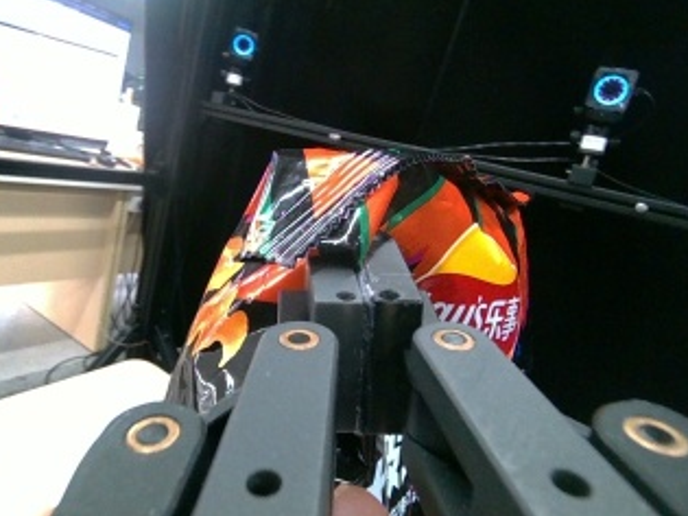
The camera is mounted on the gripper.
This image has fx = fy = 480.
Measure the straight-line distance from pixel 158,361 to pixel 378,326.
A: 1150 millimeters
B: 3566 millimeters
C: 2446 millimeters
D: 1677 millimeters
D

From this vantage point, how far off is pixel 630,49?
A: 991 millimeters
B: 627 millimeters
A

how far is pixel 630,49 from pixel 182,55 in real life
A: 1118 millimeters
B: 2266 millimeters
C: 551 millimeters
A

Quick one: depth of pixel 389,394?
A: 33 millimeters
B: 54 millimeters
C: 145 millimeters
D: 88 millimeters
D

